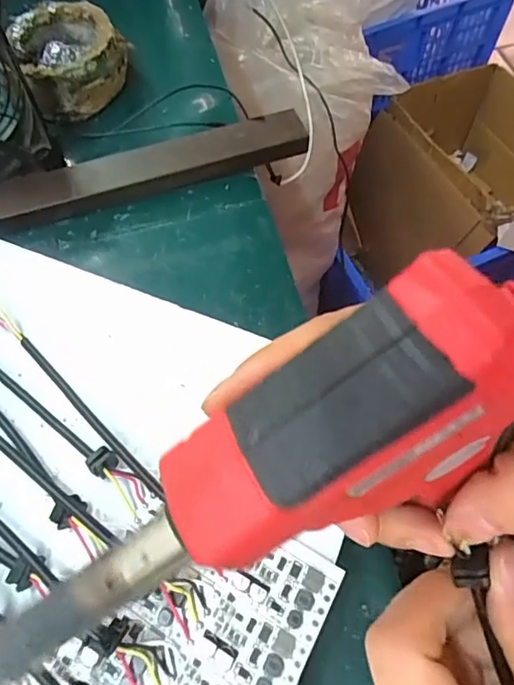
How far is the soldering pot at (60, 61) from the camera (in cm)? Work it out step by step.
Edges: (9, 43), (127, 43)
Real span ≈ 8.7 cm
Apparent span = 127 − 9 = 118 px
Focal length ≈ 530 px
Distance = focal length × real span / apparent span = 530 × 8.7 / 118 = 39.1 cm
